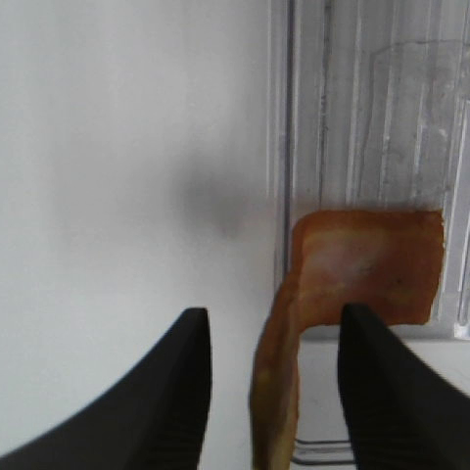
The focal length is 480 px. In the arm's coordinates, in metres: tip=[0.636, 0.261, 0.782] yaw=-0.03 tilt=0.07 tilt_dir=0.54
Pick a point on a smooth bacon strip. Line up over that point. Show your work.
Smooth bacon strip: pixel (377, 259)
Where the gripper would land: (272, 340)
Offset right in the picture: about 0.039 m
Offset up in the picture: about 0.001 m
Picture right, in the arm's axes = (cos(yaw), sin(yaw)) = (cos(-0.03), sin(-0.03)) = (1.000, -0.030)
Picture up, in the arm's axes = (-sin(yaw), cos(yaw)) = (0.030, 1.000)
Move = offset right * picture right + offset up * picture up = 0.039 * (1.000, -0.030) + 0.001 * (0.030, 1.000) = (0.039, 0.000) m
Target = tip + move = (0.636, 0.261) + (0.039, 0.000) = (0.675, 0.261) m
Distance to move = sqrt(0.039^2 + 0.000^2) = 0.039 m
Lined up to begin with (within 0.02 m)? 0.039 >= 0.02, so no
